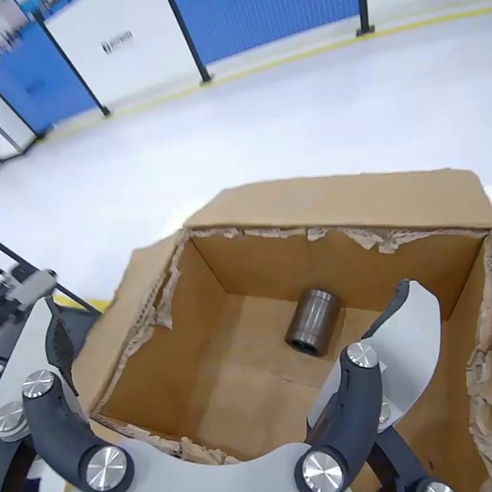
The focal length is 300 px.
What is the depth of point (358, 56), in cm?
203.3
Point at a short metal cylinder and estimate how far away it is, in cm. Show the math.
Location: (311, 318)
Edge pixels: (303, 353), (324, 290)
Apparent size = √((324 − 303)² + (353 − 290)²) = 66 px
Real size ≈ 8.4 cm
Distance from the camera = focal length × real size / apparent size = 300 × 8.4 / 66 = 38.2 cm
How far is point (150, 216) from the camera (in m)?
1.938
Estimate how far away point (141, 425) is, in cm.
31.2
